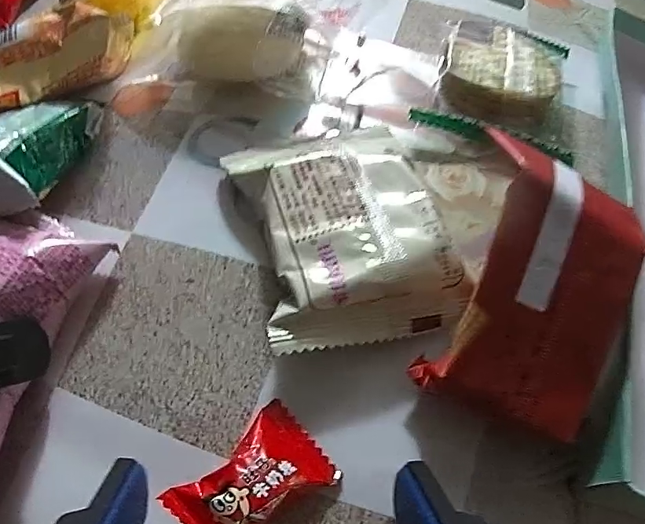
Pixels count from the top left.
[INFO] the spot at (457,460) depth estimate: 12 centimetres
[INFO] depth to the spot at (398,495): 11 centimetres
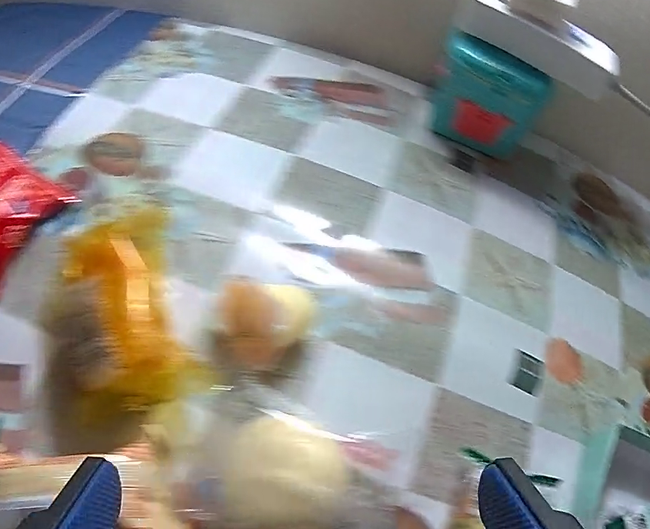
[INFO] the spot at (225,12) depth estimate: 40 centimetres
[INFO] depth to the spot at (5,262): 23 centimetres
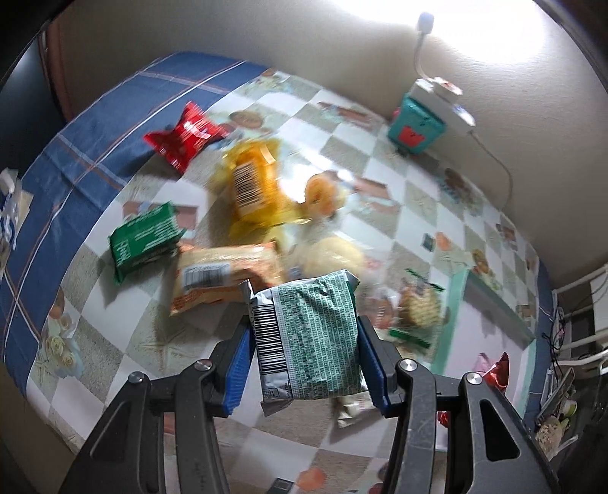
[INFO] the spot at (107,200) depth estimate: 19 centimetres
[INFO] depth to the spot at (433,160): 37 centimetres
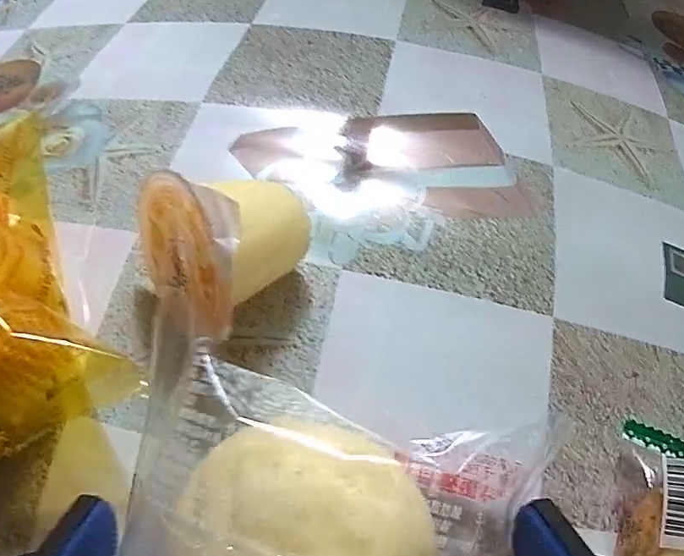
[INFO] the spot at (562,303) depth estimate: 15 centimetres
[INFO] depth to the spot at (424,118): 19 centimetres
